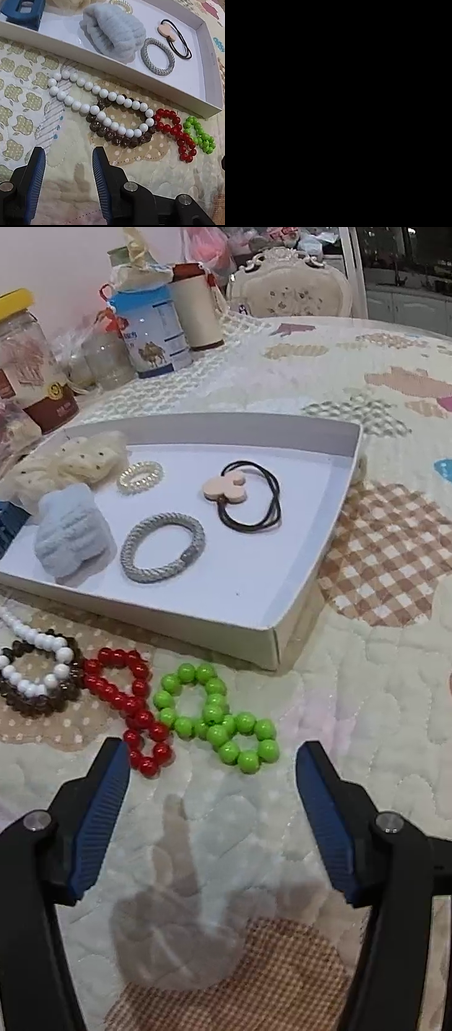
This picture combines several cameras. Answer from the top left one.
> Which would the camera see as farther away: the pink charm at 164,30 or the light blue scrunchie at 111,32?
pink charm
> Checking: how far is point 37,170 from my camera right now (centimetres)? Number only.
9.0
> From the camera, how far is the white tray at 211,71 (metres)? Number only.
0.272
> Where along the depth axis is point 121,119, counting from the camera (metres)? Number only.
0.201
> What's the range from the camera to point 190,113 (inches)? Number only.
9.6
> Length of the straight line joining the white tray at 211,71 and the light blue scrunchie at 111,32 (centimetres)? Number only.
18.9
